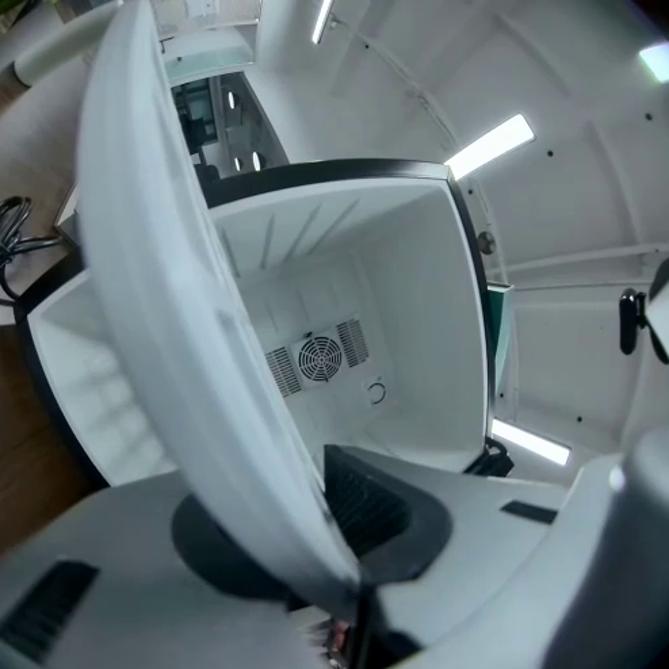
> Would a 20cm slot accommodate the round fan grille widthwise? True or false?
true
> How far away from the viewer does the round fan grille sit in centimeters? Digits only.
35.4
